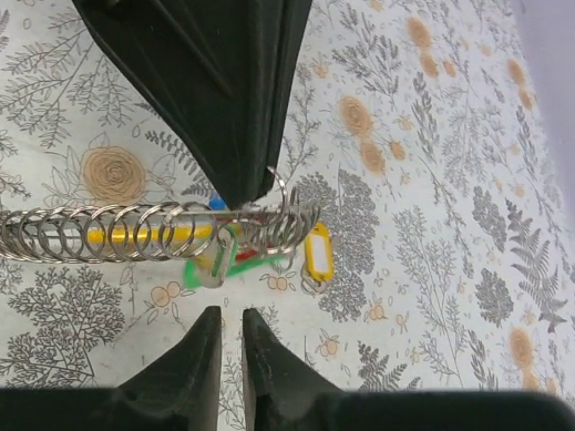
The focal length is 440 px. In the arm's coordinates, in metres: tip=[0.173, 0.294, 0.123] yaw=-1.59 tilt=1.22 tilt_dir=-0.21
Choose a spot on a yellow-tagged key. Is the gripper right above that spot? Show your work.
Yellow-tagged key: pixel (319, 253)
Spot straight below the gripper: (136, 350)
Error right in the image ≈ 0.133 m
Error up in the image ≈ 0.079 m
Image right, in the arm's axes = (cos(yaw), sin(yaw)) = (cos(-1.59), sin(-1.59)) = (-0.019, -1.000)
Image up, in the arm's axes = (-sin(yaw), cos(yaw)) = (1.000, -0.019)
Move = error right * image right + error up * image up = 0.133 * (-0.019, -1.000) + 0.079 * (1.000, -0.019) = (0.076, -0.135) m
Goal = tip + move = (0.173, 0.294) + (0.076, -0.135) = (0.249, 0.159) m
Distance to move = sqrt(0.076^2 + (-0.135)^2) = 0.155 m
Lined up (within 0.02 m)? 0.155 >= 0.02, so no
